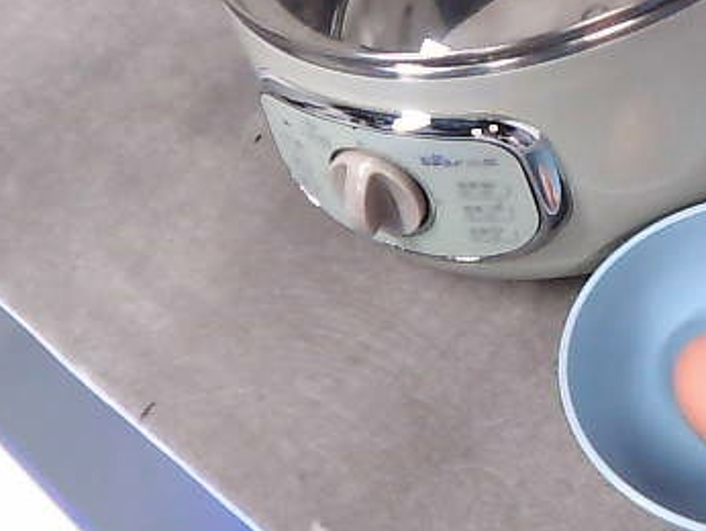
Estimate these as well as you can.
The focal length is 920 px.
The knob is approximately 3.6 centimetres in width.
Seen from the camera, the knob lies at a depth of 32.4 centimetres.
